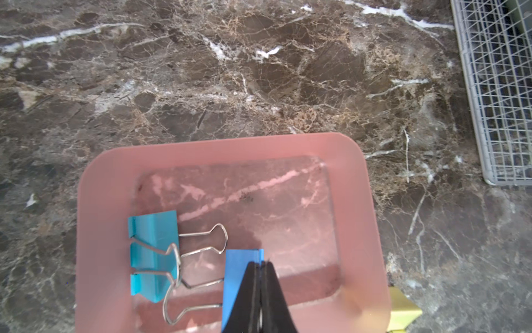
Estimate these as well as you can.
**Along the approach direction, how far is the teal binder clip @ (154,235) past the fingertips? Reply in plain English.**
Still 0.030 meters.

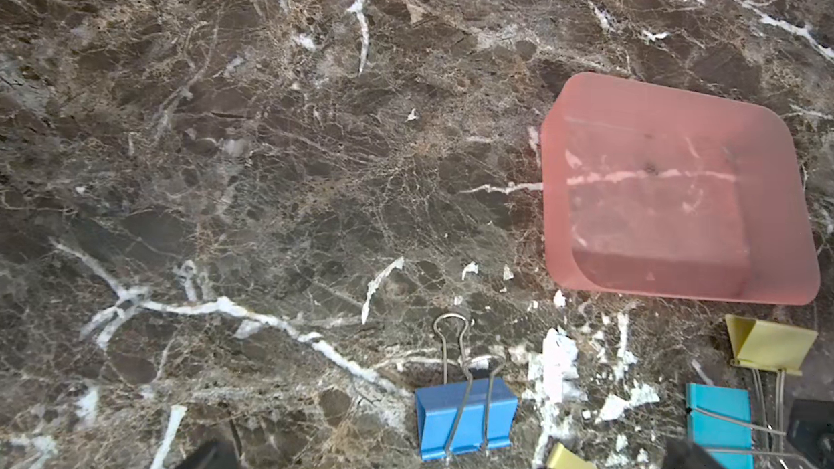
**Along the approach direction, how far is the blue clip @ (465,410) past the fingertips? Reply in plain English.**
Still 0.101 meters.

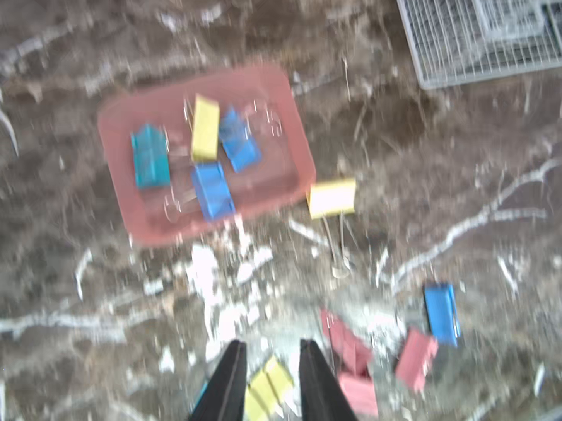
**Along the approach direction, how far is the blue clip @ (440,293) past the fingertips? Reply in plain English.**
Still 0.152 meters.

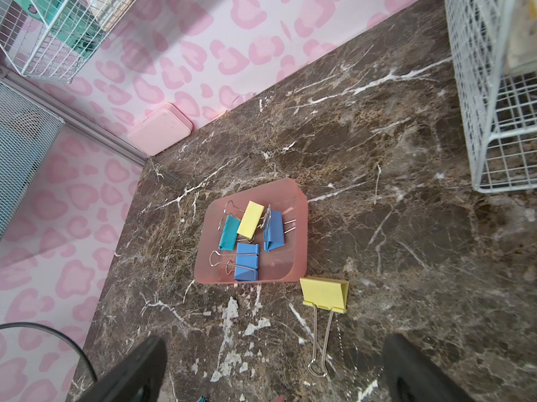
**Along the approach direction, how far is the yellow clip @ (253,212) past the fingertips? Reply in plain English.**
Still 0.261 meters.

